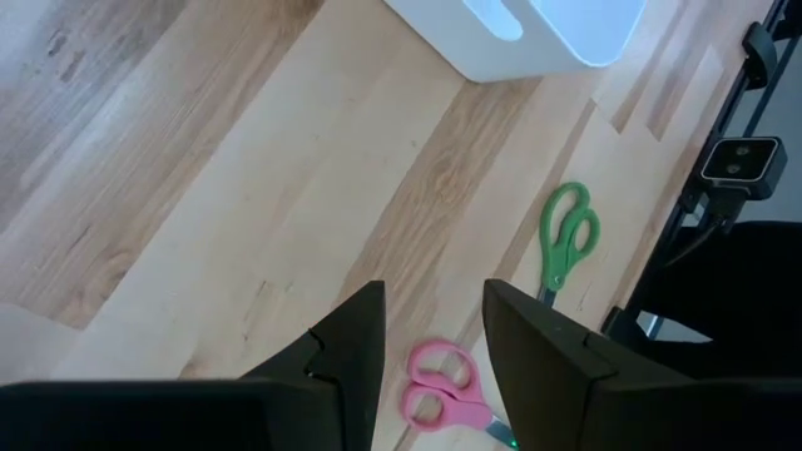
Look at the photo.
Query: Please report the distance between the fingertips and the pink scissors located at (466,411). Give it in m. No need to be exact. Answer in a sentence.
Result: Right now, the pink scissors located at (466,411) are 0.19 metres from the gripper tips.
Query: Relative to the hand, does the white bin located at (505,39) fall on the left or right? Answer in a sentence.
Result: From the hand's current position, the white bin is to the right.
Query: Along the approach axis only, how far from the fingertips to the green scissors located at (564,254) in m? No need to be exact. Answer in a sentence.
Result: Projected onto the approach axis, the distance from the fingertips to the green scissors located at (564,254) comes to 0.17 metres.
